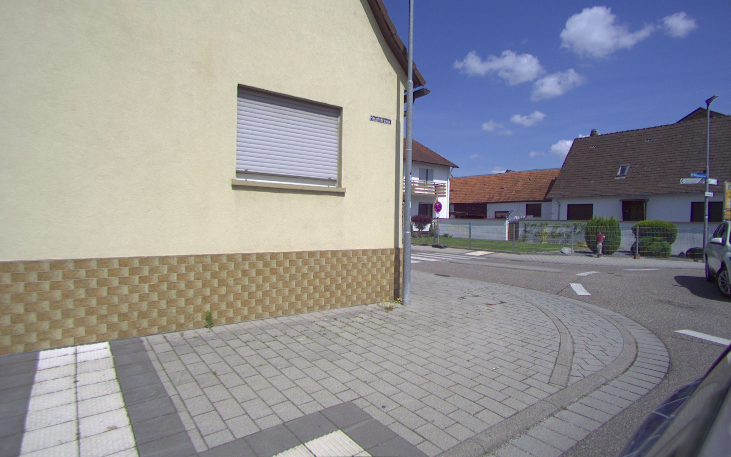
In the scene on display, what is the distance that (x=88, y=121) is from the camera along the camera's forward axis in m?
4.22

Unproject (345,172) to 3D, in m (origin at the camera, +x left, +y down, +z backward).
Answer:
(0.26, -0.81, -6.20)

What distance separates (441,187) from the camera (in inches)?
1232

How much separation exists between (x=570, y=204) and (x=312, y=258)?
2733 centimetres

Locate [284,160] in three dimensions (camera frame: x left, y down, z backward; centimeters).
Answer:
(115, -92, -567)

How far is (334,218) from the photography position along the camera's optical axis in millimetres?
6096

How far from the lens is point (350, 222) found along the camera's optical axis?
6.30m

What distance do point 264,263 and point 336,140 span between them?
7.41 ft

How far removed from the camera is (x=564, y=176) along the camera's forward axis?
2915 cm

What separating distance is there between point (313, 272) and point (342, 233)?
0.80m

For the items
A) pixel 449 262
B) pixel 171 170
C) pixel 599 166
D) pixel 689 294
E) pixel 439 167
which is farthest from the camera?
pixel 439 167

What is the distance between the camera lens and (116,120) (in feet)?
14.4

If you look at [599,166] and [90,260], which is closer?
[90,260]

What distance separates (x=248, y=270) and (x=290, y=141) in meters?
1.95

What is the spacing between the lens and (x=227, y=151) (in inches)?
201

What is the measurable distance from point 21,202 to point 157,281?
1.53m

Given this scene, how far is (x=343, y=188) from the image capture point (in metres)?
6.12

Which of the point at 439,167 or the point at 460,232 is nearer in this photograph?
the point at 460,232

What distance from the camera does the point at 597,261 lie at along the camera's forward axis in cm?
1463

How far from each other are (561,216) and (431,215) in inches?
389

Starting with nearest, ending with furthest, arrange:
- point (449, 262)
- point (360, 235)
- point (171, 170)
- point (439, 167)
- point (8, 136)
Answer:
point (8, 136), point (171, 170), point (360, 235), point (449, 262), point (439, 167)

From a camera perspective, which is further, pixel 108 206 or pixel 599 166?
pixel 599 166

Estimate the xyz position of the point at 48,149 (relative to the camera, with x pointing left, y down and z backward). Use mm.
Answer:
(3326, -767, -4030)
